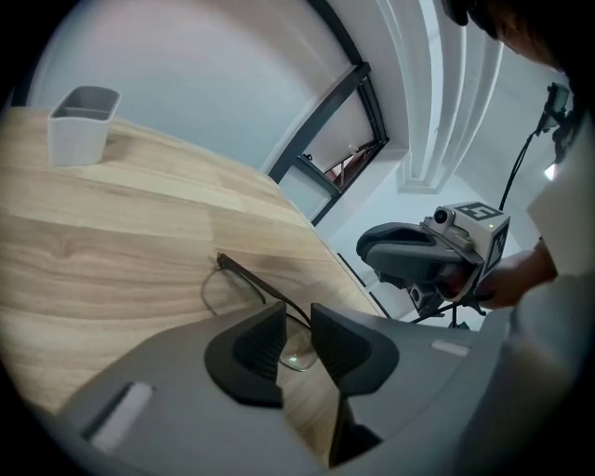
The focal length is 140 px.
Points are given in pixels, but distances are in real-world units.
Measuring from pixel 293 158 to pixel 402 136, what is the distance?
1240 mm

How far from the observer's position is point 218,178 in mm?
277

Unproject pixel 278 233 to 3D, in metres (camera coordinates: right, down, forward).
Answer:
(-0.033, -0.003, 0.264)

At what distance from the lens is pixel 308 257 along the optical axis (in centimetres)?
27.1

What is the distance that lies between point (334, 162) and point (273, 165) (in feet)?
3.17

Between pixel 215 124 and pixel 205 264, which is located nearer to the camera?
pixel 205 264

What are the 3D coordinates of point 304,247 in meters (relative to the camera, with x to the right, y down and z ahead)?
(0.019, 0.026, 0.291)

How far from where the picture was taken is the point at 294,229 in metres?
0.33

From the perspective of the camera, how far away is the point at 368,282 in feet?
7.12

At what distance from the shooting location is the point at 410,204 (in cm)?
189.4

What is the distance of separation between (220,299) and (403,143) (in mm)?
1955

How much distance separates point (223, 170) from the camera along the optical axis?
0.33 meters

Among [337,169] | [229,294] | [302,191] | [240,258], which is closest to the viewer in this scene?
[229,294]

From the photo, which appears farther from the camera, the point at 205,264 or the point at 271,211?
the point at 271,211

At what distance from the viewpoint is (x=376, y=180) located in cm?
138.1

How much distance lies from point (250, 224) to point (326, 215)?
5.232 ft

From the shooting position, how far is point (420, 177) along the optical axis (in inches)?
68.86
